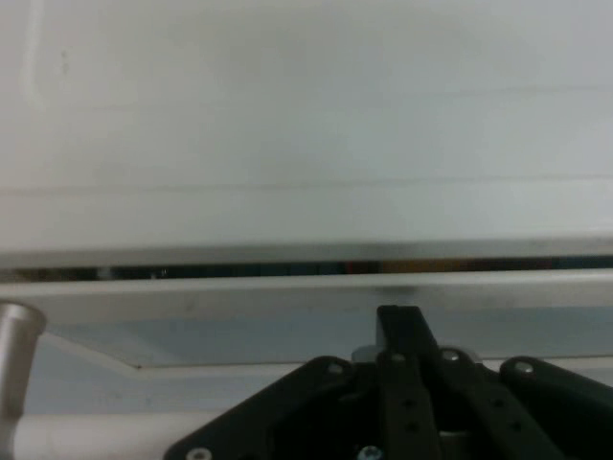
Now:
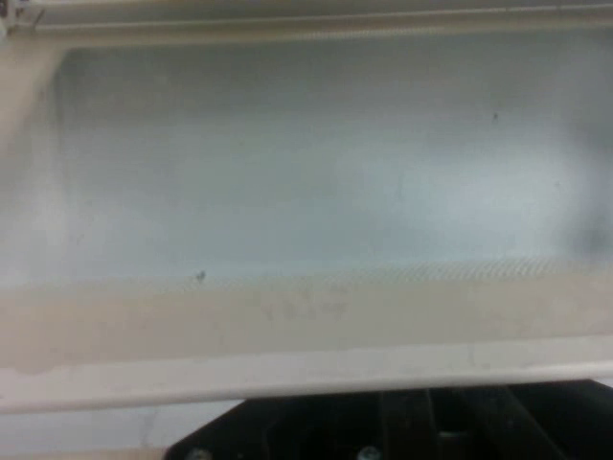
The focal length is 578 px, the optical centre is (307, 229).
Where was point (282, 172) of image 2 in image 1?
out of view
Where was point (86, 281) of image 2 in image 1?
out of view
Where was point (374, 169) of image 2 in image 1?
out of view
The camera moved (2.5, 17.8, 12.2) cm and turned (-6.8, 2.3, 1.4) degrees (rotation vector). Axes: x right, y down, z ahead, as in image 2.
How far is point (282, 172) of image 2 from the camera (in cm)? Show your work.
In image 1: out of view, so can't triangulate
Depth: about 34.5 cm
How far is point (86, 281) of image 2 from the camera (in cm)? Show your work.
In image 1: out of view, so can't triangulate
Depth: about 32.8 cm
